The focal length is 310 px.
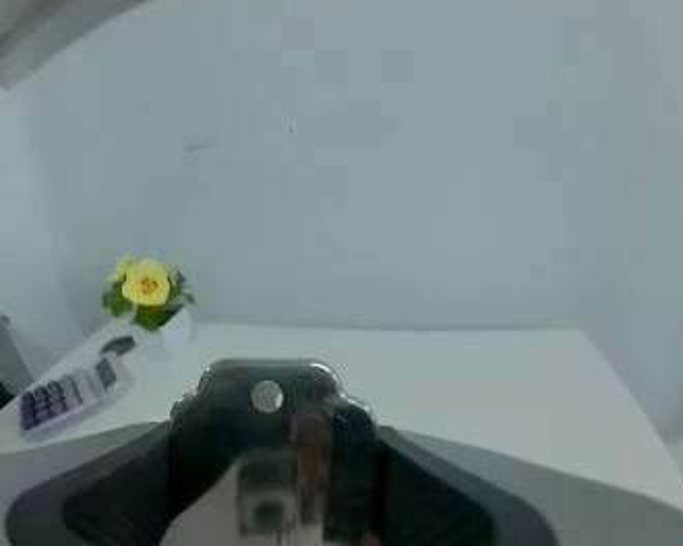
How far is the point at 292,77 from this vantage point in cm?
43.4

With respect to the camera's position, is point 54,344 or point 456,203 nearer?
point 456,203

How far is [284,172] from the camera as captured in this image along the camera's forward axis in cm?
49.2

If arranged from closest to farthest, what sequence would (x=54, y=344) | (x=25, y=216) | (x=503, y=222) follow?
(x=503, y=222)
(x=25, y=216)
(x=54, y=344)

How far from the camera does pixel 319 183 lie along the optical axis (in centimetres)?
49.2

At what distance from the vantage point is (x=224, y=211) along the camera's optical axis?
529 mm

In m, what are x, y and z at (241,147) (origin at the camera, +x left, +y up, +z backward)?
(0.163, 0.212, -0.483)

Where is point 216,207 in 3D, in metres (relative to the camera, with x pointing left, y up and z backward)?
(0.225, 0.120, -0.528)

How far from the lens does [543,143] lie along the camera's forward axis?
16.90 inches

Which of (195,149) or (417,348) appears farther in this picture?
(195,149)

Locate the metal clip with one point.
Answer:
(268,414)

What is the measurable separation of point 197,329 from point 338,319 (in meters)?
0.254

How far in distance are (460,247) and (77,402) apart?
0.586m

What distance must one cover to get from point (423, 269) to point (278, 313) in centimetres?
27.9

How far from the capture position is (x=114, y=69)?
440 millimetres

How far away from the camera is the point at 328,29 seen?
1.320 feet

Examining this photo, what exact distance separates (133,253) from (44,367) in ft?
1.593

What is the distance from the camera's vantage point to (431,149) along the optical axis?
17.92 inches
